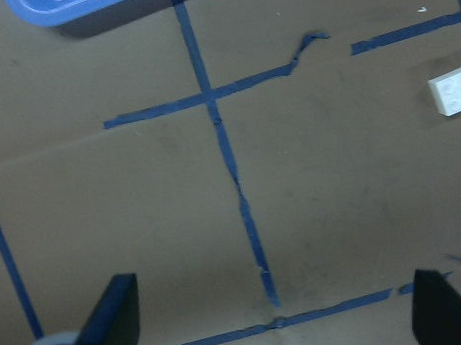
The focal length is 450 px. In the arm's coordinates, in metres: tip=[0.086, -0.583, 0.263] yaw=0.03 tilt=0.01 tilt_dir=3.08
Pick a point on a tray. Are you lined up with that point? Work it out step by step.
Tray: pixel (24, 7)
Where the gripper would land: (257, 151)
Offset right in the picture ≈ -0.192 m
Offset up in the picture ≈ 0.131 m
Picture right, in the arm's axes = (cos(yaw), sin(yaw)) = (cos(0.03), sin(0.03)) = (1.000, 0.030)
Picture up, in the arm's axes = (-sin(yaw), cos(yaw)) = (-0.030, 1.000)
Move = offset right × picture right + offset up × picture up = -0.192 × (1.000, 0.030) + 0.131 × (-0.030, 1.000) = (-0.196, 0.125) m
Target = tip + move = (0.086, -0.583) + (-0.196, 0.125) = (-0.110, -0.458) m
Length of the move = √((-0.196)² + 0.125²) = 0.232 m
Lined up (within 0.02 m)? 0.232 ≥ 0.02, so no
